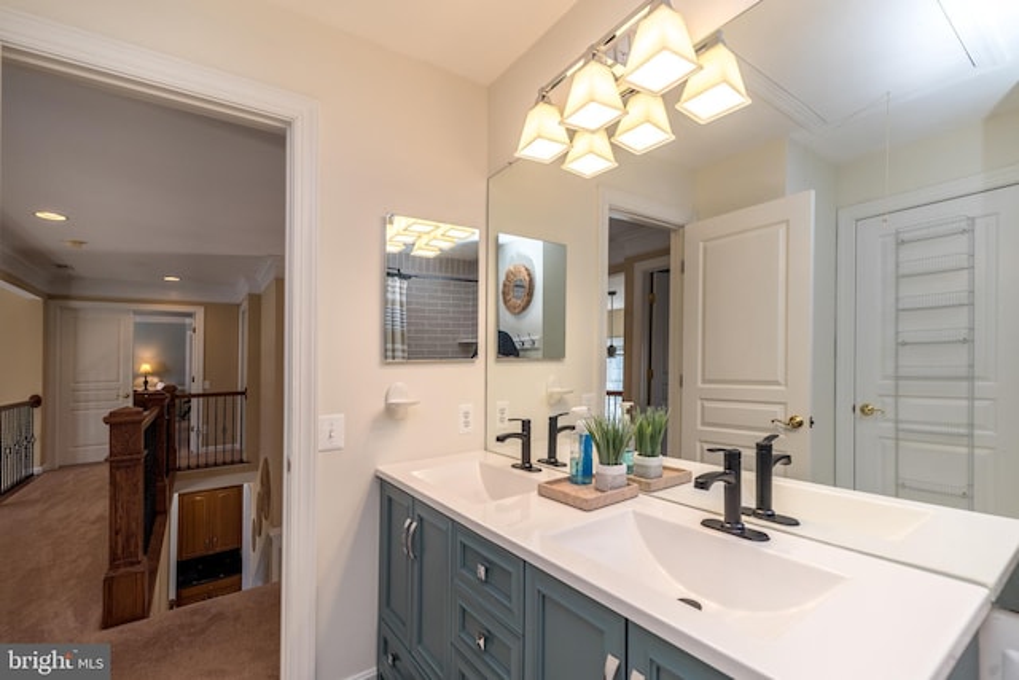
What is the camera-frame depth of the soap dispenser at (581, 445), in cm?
150.7
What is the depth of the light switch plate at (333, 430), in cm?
174.8
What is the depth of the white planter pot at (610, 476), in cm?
140.6
